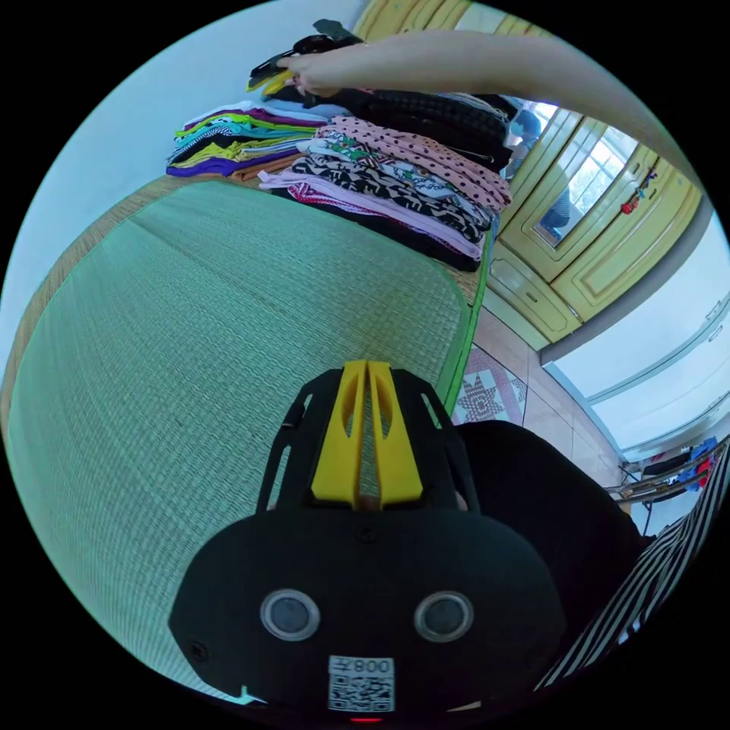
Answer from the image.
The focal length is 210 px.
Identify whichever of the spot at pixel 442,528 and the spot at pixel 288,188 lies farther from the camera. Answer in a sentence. Comparing the spot at pixel 288,188 and the spot at pixel 442,528, the more distant object is the spot at pixel 288,188.
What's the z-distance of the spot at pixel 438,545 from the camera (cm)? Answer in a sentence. From where the picture was taken, the spot at pixel 438,545 is about 4.3cm away.
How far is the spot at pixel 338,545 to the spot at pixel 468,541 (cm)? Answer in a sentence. The distance separating the spot at pixel 338,545 and the spot at pixel 468,541 is roughly 3.4cm.
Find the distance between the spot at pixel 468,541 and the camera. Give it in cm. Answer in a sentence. Looking through the camera, the spot at pixel 468,541 is about 4.2cm away.
